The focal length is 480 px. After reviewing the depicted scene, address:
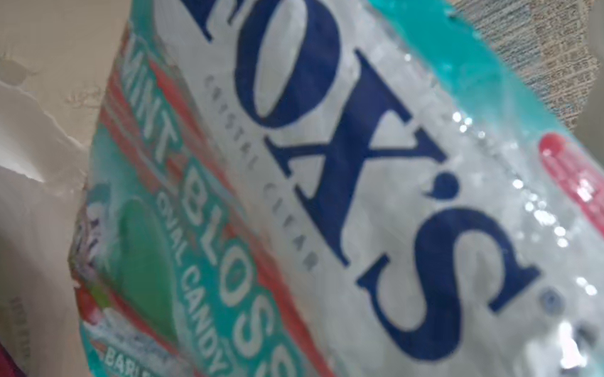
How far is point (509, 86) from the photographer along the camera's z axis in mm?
67

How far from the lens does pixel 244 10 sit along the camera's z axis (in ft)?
0.27

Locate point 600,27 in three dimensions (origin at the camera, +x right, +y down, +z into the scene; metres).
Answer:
(0.096, -0.049, 0.141)

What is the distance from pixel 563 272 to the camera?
5.7cm

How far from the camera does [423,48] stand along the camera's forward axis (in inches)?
2.71

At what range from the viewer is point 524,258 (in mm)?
58

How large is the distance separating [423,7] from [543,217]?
3.5cm

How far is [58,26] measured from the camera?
1.538 feet

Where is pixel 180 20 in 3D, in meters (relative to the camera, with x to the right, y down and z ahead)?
(-0.021, -0.028, 0.092)

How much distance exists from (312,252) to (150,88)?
4.8cm

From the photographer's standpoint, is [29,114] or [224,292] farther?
[29,114]

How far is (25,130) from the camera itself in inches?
8.06

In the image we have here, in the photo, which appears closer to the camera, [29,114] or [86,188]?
[86,188]

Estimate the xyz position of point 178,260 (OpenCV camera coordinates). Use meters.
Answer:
(-0.023, 0.013, 0.097)

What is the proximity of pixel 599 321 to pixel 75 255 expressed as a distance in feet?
0.39

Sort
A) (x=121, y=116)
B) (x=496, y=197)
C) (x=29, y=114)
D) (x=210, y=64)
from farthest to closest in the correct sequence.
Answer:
(x=29, y=114)
(x=121, y=116)
(x=210, y=64)
(x=496, y=197)

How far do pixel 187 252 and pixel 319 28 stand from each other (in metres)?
0.05

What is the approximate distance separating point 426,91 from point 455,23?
0.01 metres

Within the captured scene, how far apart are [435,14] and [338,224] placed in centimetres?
3.4

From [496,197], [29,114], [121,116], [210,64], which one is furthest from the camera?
[29,114]

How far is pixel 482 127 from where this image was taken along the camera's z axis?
0.211ft

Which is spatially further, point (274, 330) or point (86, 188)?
point (86, 188)

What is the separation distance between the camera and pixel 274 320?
7.9 cm
